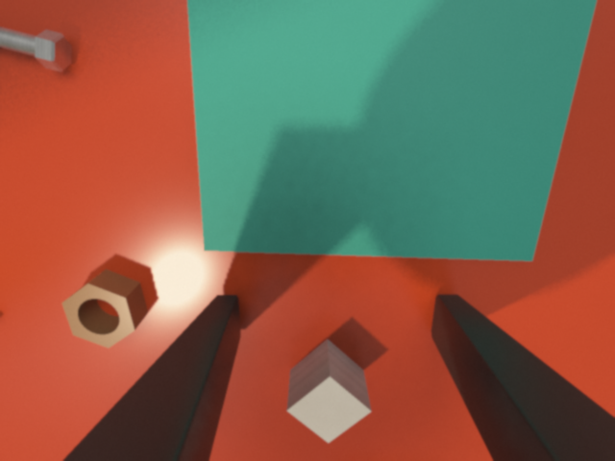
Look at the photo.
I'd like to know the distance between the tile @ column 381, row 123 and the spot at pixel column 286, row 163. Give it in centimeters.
2.8 centimetres
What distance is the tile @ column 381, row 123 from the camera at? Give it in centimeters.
10.0 centimetres
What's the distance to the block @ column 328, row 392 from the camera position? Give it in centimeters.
11.0 centimetres
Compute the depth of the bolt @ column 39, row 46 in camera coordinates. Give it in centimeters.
8.9 centimetres
